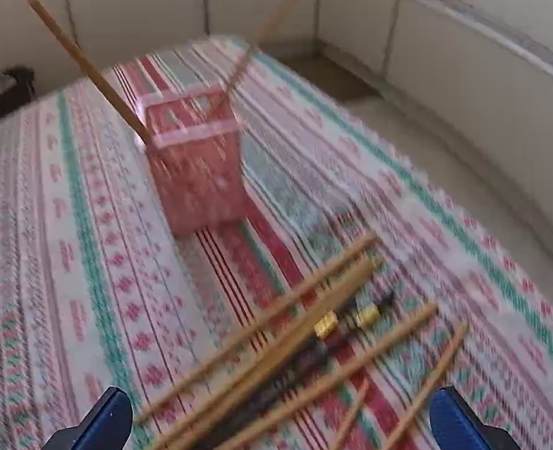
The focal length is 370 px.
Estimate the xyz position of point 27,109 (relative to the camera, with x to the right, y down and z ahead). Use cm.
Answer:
(-40.3, -21.0, 48.5)

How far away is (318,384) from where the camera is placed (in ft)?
0.750

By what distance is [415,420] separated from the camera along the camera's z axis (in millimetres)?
209

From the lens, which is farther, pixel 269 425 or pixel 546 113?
pixel 546 113

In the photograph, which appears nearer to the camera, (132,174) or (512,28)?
(132,174)

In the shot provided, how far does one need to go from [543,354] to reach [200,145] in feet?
1.037

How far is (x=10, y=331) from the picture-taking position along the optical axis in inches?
9.76

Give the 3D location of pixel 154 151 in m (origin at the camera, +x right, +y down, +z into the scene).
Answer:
(-0.081, -0.051, 0.235)

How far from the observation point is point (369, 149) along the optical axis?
403 millimetres

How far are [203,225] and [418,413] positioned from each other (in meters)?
0.221

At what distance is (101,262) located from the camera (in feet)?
0.981

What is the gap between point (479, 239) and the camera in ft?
1.038

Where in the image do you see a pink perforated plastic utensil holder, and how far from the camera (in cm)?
[197,162], 25.4 cm

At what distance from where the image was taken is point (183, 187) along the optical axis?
268mm

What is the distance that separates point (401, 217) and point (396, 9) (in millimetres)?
822

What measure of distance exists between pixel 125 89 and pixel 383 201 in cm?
40.7

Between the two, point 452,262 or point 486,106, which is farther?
point 486,106

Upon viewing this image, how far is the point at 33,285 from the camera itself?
280 mm
